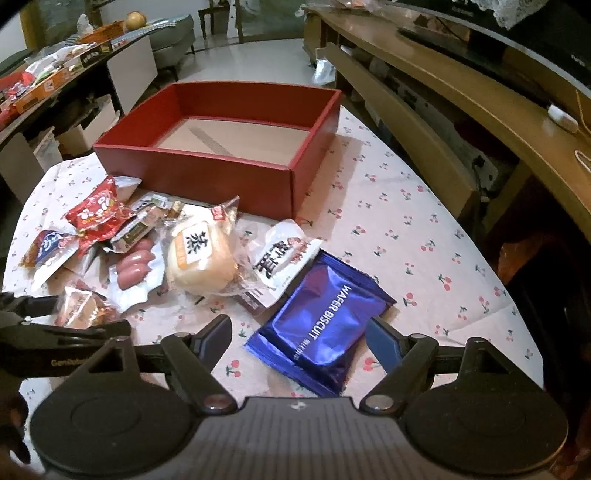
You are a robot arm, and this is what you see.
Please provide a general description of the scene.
An open red box stands on a table covered with a light, patterned cloth, and an assortment of packaged snacks lies in front of it. Black gripper parts occupy the lower edge of the view. Wooden furniture and cluttered shelving are visible around the table.
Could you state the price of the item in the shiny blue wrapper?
The price of that item cannot be determined from the photo.
So how far away from us is the tablecloth located at x=406, y=240 in this picture?
26.6cm
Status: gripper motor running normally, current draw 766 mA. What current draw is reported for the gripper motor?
The reported current draw of the gripper motor is 766 mA.
